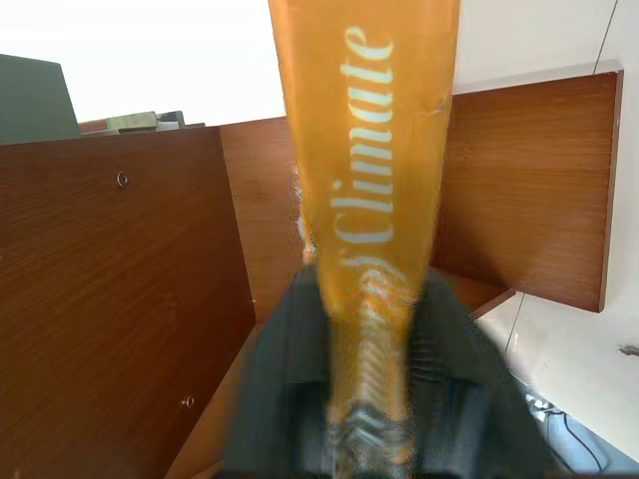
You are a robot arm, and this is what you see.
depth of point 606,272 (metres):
0.30
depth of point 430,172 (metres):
0.06
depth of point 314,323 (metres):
0.06
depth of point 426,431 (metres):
0.06
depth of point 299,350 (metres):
0.06
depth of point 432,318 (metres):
0.07
